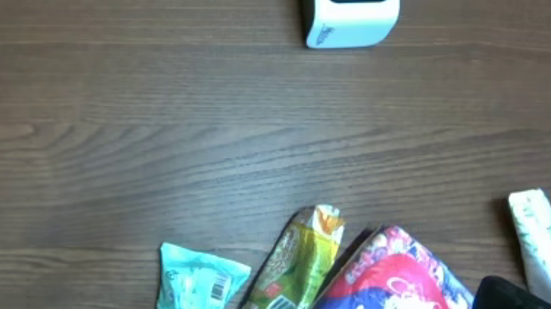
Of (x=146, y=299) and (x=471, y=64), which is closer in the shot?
(x=146, y=299)

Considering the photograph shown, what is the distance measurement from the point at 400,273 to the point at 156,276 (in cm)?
22.6

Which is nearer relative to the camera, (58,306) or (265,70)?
(58,306)

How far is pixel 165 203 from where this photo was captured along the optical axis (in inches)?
18.30

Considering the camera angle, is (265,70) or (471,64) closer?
(265,70)

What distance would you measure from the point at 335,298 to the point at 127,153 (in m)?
0.242

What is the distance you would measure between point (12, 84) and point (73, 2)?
4.37 inches

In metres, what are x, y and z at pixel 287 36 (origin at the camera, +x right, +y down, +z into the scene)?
(0.012, -0.131, 0.526)

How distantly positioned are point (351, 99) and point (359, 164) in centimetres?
7.2

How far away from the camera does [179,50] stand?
19.58 inches

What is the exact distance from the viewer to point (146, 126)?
0.475 metres

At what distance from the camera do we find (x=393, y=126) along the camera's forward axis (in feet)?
1.748

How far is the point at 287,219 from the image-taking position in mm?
488

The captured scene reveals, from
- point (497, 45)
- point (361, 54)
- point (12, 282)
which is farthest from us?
point (497, 45)

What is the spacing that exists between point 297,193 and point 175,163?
129mm

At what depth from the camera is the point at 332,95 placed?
524 mm

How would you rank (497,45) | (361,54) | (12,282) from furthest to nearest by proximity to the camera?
1. (497,45)
2. (361,54)
3. (12,282)

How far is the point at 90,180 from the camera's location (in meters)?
0.453

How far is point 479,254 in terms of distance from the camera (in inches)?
20.70

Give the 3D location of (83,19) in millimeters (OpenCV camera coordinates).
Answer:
(-206, -145, 481)

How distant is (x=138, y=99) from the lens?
47.8 cm

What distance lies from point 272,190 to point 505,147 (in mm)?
268

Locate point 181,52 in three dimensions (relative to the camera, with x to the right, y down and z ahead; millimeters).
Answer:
(-102, -110, 497)
